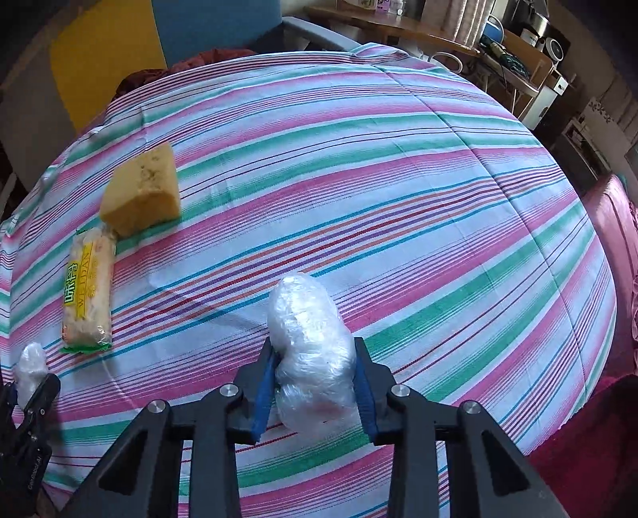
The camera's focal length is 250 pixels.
* **pixel column 278, row 411 depth from viewpoint:** 9.7 cm.
* **Distance (pixel column 447, row 146, pixel column 189, row 134):** 26.8 cm.
* **camera depth of pixel column 379, row 395:** 7.6 cm.
* **distance from pixel column 477, row 373 to pixel column 441, row 159:** 19.0 cm.
* **pixel column 477, row 373 camera depth:** 12.7 cm.
